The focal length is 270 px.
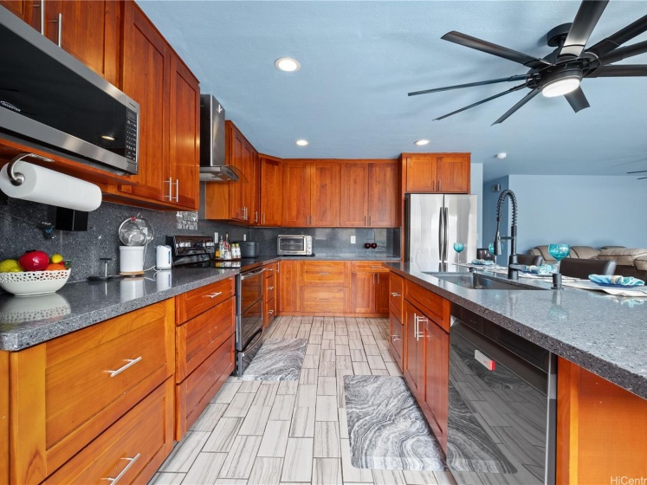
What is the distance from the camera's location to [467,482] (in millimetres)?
1066

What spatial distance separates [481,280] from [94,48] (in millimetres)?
2402

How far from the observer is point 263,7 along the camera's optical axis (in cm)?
147

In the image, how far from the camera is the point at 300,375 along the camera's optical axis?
2.22m

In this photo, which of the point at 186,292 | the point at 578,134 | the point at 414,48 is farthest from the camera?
the point at 578,134

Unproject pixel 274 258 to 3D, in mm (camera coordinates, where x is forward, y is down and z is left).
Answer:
(3694, 219, 662)

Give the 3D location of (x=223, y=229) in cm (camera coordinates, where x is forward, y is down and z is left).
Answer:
(350, -17, 129)

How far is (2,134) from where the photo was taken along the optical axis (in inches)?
31.3

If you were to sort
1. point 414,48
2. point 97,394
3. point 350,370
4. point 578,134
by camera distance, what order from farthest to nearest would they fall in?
point 578,134 → point 350,370 → point 414,48 → point 97,394

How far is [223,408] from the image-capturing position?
1.78 metres

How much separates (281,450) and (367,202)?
3443 mm

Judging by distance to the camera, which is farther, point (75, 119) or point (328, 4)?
point (328, 4)

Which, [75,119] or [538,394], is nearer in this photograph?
[538,394]

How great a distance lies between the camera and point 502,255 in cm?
577

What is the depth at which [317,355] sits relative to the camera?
2616 millimetres

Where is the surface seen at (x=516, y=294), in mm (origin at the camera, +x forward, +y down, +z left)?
(1097, 205, -766)

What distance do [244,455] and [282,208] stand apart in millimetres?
3344

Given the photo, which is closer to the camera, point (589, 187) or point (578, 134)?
point (578, 134)

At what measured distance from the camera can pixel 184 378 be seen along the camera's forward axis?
1367mm

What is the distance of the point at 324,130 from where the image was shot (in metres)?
3.16

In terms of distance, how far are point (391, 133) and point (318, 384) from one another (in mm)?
2760

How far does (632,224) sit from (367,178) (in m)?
6.15

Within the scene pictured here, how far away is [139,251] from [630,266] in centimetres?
675
